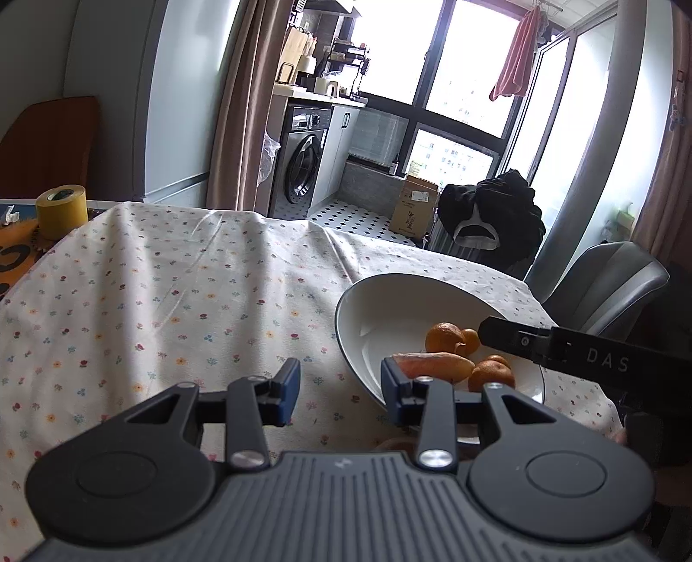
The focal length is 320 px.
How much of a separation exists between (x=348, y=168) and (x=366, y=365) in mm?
2654

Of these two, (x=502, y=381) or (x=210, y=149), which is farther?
(x=210, y=149)

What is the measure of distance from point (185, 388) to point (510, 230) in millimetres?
1201

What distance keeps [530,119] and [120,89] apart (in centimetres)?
239.9

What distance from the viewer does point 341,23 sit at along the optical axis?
206.8 cm

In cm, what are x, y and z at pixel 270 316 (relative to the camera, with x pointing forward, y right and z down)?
(28.1, -6.3, 2.5)

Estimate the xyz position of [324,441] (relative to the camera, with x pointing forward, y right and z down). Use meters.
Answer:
(0.201, -0.011, 0.104)

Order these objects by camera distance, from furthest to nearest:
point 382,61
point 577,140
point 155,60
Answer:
point 382,61 > point 577,140 > point 155,60

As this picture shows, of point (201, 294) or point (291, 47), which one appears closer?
point (201, 294)

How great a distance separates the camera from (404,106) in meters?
2.363

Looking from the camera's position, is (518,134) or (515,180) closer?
(515,180)

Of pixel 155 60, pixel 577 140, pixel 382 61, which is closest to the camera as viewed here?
pixel 155 60

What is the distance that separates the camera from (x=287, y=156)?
60.42 inches

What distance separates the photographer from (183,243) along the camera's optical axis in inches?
13.91

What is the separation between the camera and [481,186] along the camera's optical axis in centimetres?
111.4

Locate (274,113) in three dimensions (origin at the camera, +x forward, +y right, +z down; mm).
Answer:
(1336, -313, -826)

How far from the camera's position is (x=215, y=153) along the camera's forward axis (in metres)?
1.000

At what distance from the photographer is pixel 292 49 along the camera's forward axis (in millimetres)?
1248

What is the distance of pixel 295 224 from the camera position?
1.496 feet

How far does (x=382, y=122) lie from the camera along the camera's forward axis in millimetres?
2511

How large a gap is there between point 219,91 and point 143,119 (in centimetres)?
33.8

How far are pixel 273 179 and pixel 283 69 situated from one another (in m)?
0.590

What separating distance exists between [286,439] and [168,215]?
1.163 feet
